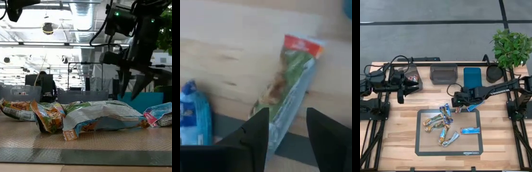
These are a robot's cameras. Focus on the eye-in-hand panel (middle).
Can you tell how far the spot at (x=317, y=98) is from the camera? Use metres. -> roughly 0.145 metres
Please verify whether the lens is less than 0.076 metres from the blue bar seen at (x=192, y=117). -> nope
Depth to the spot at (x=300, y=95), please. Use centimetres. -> roughly 14.0 centimetres
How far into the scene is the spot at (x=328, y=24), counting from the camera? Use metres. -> roughly 0.139 metres
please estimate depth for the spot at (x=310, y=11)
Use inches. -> roughly 5.6 inches
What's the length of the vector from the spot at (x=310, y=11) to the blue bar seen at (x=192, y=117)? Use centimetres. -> roughly 15.4 centimetres
